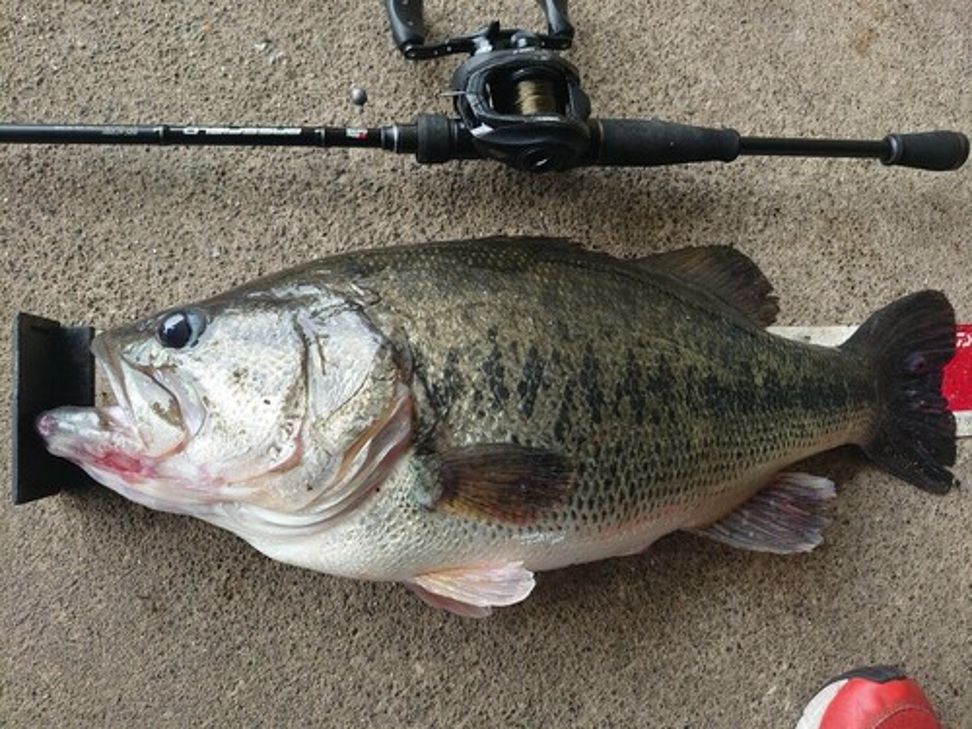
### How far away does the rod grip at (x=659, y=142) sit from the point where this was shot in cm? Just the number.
89.8

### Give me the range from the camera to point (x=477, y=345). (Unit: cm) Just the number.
79.2

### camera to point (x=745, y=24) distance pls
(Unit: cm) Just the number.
101.6

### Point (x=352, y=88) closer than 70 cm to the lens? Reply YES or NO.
NO

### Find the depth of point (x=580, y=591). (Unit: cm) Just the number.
92.4

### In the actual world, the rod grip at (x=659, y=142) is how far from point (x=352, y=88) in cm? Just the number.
21.2

